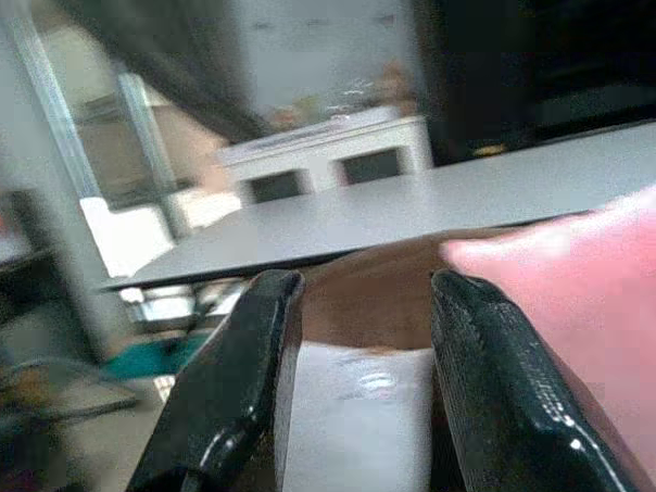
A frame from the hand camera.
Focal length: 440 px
The camera's distance to the surface at 399,488 is greater than its distance to the surface at 466,284 by 0.42 metres.
Measured point to point, the surface at 497,327 and the surface at 307,252 are 0.84 metres apart.
The surface at 458,327 has a depth from the camera of 0.08 metres.
The distance from the surface at 458,327 to the surface at 466,284 is 0.01 metres.
The surface at 417,472 has a depth from the camera of 0.53 metres.
